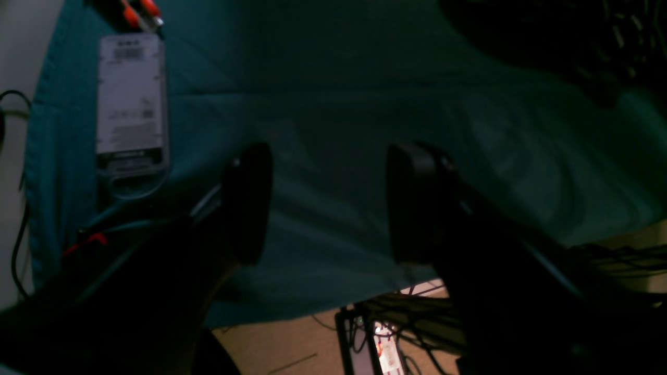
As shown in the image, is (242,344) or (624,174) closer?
(624,174)

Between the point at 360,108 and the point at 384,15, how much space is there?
0.126 metres

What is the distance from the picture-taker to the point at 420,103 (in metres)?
0.285

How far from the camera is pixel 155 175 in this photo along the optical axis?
21.6cm

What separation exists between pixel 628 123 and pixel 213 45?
461 millimetres

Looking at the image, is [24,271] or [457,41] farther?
[457,41]

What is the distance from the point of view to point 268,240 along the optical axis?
0.223 m

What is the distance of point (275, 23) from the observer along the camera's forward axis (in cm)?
29.0

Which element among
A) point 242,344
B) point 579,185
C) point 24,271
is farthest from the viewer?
point 242,344

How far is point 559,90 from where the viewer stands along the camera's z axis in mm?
319

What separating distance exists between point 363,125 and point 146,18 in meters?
0.225

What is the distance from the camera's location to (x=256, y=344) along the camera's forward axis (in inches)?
32.95

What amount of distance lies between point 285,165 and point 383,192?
8.8 centimetres

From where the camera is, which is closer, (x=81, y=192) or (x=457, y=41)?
(x=81, y=192)

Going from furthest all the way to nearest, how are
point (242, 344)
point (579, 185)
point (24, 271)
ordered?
point (242, 344)
point (579, 185)
point (24, 271)

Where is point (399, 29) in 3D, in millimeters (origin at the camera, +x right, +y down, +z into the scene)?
(67, -178, 312)

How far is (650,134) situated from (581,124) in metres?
0.093

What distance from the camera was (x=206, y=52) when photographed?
0.267 meters

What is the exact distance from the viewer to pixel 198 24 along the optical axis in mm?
275

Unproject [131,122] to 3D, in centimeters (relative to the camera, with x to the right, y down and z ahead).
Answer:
(-16.2, -5.3, 21.9)

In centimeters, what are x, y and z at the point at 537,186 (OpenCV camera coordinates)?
(19.4, -0.4, 27.5)

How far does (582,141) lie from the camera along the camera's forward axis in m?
0.302

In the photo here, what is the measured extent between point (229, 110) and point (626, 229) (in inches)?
15.99
